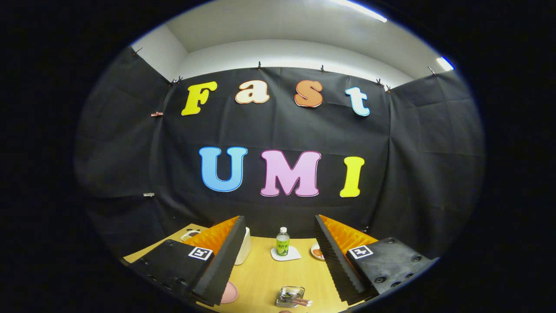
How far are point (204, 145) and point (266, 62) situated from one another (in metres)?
0.912

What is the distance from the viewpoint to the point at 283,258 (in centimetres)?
54.6

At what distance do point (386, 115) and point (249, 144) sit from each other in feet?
3.573

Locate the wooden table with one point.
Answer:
[261,274]

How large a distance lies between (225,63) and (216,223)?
152.8cm

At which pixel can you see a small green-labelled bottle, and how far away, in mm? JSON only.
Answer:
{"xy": [282, 241], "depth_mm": 556}

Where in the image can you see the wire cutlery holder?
(289, 296)

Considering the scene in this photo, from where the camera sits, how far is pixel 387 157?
0.838 m

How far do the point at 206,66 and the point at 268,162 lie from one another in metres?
1.238

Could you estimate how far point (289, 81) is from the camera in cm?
87.6

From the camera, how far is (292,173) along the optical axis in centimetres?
85.5

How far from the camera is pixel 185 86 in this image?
2.969 ft

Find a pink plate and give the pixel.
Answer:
(230,291)

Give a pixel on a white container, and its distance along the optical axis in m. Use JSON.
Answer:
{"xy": [245, 247], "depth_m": 0.555}

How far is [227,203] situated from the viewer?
867 millimetres

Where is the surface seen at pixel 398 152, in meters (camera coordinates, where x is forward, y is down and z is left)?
(0.752, -0.078, -0.827)

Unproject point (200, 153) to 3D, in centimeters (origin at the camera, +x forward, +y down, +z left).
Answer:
(88.3, -7.0, 56.6)

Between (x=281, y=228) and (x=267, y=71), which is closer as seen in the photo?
(x=281, y=228)

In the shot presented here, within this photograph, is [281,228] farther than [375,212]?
No

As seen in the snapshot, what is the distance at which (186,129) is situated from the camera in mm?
890

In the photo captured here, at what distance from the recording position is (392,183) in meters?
0.759

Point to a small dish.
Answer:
(317, 251)
